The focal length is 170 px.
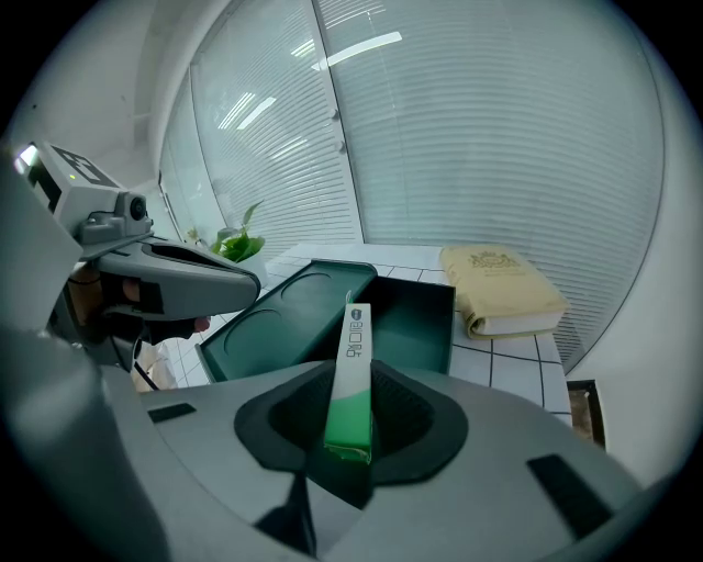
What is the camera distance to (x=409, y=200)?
1.507 ft

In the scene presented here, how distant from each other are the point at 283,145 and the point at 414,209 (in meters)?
0.56

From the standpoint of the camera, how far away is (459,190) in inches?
14.74

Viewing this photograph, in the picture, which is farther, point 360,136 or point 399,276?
point 360,136

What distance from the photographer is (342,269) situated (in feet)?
0.91

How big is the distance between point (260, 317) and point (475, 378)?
10.93 inches

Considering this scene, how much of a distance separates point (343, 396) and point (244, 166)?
104.8 centimetres

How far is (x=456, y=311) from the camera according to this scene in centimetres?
23.3

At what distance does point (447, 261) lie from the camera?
30.1cm

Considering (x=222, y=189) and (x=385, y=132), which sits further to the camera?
(x=222, y=189)

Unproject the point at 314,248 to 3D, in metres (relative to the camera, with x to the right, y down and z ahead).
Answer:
(-0.151, -0.122, 0.639)

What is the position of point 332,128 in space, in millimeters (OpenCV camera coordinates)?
(-66, -483, 421)

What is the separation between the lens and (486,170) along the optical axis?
1.024 ft

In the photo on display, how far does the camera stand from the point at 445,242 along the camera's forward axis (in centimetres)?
46.9

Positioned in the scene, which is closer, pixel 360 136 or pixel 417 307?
pixel 417 307

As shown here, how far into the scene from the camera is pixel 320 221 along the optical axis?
645mm

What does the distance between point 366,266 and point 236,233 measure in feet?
1.02

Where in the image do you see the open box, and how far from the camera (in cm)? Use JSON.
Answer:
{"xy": [416, 317], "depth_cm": 23.9}
